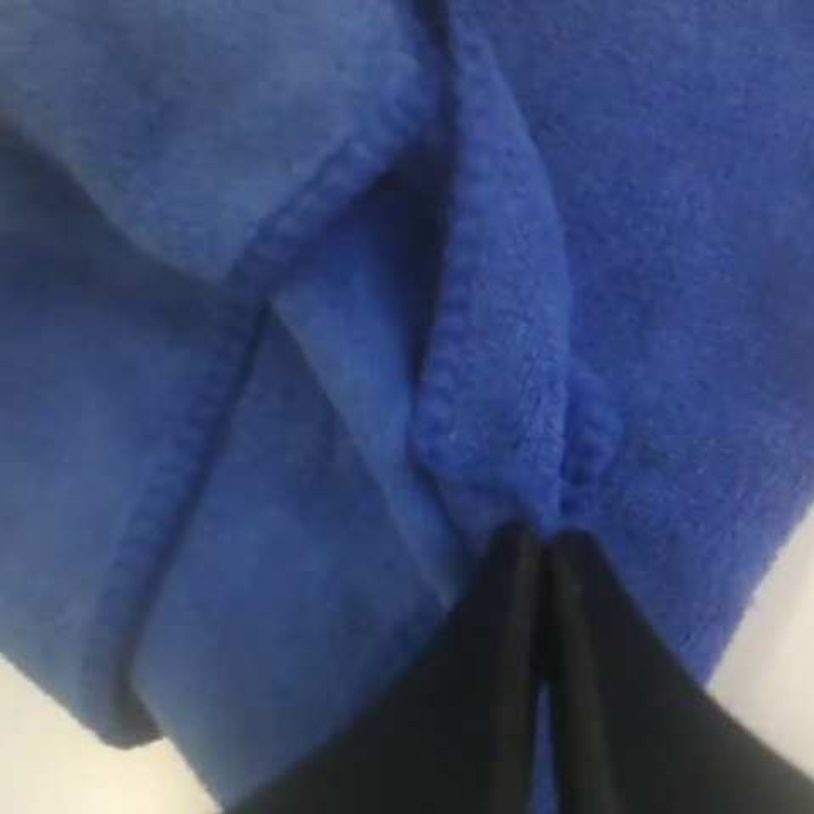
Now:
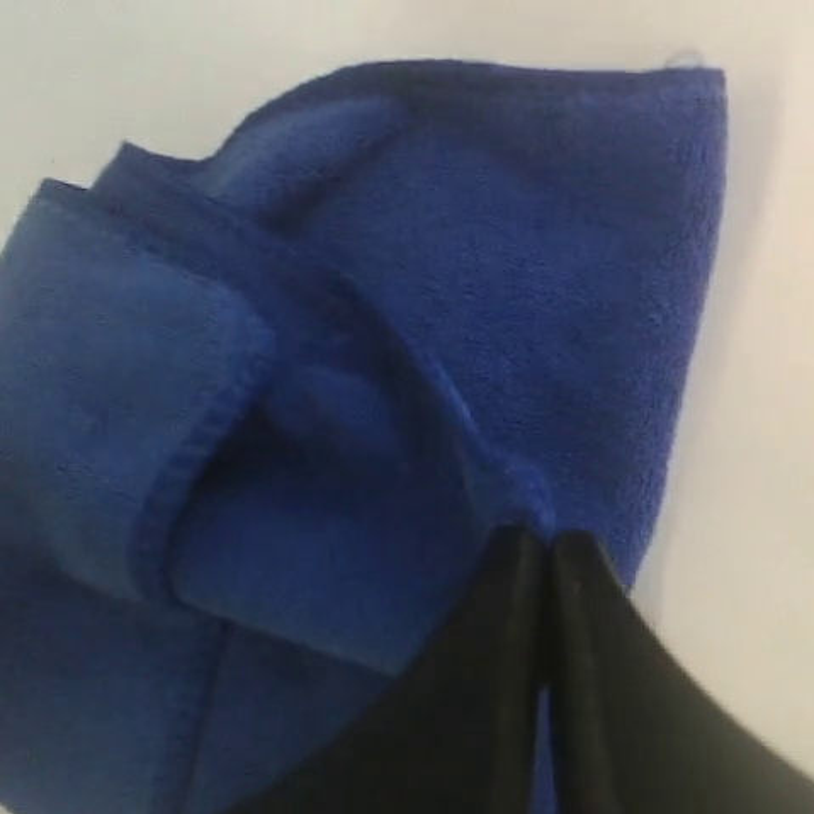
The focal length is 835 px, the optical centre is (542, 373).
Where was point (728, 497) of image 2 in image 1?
out of view
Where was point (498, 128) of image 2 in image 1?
out of view
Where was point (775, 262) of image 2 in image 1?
out of view
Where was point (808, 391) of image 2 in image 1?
out of view
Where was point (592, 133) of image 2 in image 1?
out of view
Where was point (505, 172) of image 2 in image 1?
out of view
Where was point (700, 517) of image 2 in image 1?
out of view
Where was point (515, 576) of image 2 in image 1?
on the gripper
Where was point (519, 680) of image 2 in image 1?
on the gripper
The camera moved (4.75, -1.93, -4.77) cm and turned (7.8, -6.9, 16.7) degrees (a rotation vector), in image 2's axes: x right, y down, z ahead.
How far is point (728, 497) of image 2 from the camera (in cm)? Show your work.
Match in image 1: out of view, so can't triangulate
Depth ≈ 17.4 cm
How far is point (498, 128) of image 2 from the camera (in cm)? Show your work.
Match in image 1: out of view, so can't triangulate
Depth ≈ 18.7 cm
